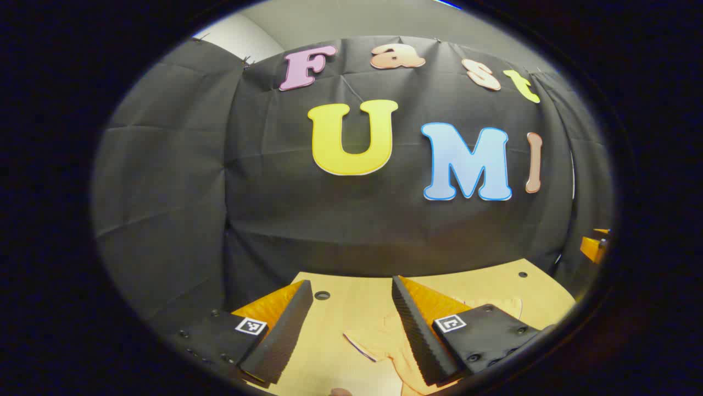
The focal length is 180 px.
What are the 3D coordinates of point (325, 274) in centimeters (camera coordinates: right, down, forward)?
(-11.5, 37.5, 72.4)

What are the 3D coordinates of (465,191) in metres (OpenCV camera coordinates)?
(0.474, -0.045, 0.617)

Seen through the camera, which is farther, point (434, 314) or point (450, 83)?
point (450, 83)

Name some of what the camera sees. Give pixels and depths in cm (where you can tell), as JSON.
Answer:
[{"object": "wooden table", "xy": [351, 308], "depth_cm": 49.6}, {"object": "black cloth wall", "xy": [340, 220], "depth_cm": 70.6}, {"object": "shirt", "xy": [384, 344]}]

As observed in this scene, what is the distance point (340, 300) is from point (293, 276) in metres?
0.320

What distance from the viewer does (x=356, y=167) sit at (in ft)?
2.262

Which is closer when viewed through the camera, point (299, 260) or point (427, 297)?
point (427, 297)

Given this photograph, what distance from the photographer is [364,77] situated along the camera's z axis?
2.250ft

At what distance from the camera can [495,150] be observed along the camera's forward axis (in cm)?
53.4

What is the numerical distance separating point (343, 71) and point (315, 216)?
87.5 centimetres

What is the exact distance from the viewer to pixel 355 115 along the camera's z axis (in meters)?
0.697

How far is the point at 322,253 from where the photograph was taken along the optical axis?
2.363 feet

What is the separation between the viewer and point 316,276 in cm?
69.4

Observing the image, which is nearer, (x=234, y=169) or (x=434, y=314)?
(x=434, y=314)

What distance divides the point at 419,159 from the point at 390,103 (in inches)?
12.57

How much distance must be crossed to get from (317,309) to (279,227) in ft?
1.436

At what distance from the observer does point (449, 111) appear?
59.1 cm

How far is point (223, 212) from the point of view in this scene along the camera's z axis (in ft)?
2.477
